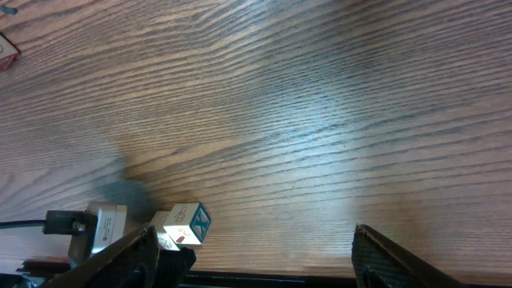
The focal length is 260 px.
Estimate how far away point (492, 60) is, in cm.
13.4
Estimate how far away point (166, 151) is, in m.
0.231
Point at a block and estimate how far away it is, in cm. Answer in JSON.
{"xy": [187, 223], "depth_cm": 24.2}
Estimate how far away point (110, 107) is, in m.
0.214
